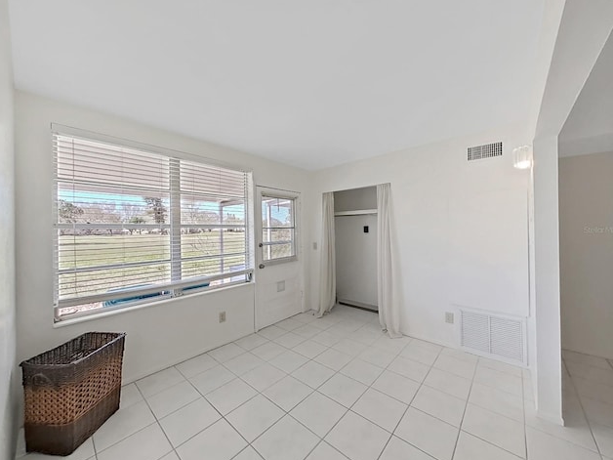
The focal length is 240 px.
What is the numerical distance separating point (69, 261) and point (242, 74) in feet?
6.51

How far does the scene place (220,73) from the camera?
159 cm

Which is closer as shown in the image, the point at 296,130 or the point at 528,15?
the point at 528,15

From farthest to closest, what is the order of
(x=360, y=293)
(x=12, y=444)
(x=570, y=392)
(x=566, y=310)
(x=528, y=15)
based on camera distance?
(x=360, y=293)
(x=566, y=310)
(x=570, y=392)
(x=12, y=444)
(x=528, y=15)

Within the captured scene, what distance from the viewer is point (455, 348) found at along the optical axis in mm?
2689

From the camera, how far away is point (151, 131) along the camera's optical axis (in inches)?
93.0

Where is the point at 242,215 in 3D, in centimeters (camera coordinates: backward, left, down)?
(-320, 85, -20)

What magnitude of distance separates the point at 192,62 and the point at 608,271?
4179 mm

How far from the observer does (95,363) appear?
1644mm

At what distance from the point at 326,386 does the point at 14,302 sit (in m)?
2.32

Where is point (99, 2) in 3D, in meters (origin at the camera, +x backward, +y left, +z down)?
(-1.09, 0.94, -1.04)

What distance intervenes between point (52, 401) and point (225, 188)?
2253mm

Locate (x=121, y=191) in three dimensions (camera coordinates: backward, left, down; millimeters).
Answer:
(-2188, 1684, -346)

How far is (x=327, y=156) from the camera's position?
3324 millimetres

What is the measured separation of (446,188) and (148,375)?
11.9 ft

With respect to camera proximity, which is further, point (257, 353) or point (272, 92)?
point (257, 353)

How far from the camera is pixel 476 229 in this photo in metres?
2.54

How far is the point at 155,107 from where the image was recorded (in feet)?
6.57

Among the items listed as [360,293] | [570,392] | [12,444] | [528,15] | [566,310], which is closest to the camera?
[528,15]

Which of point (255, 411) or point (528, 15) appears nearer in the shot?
point (528, 15)

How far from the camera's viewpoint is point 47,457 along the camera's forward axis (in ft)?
4.81

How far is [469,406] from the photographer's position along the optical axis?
1.82 metres

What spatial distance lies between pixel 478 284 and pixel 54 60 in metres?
3.89
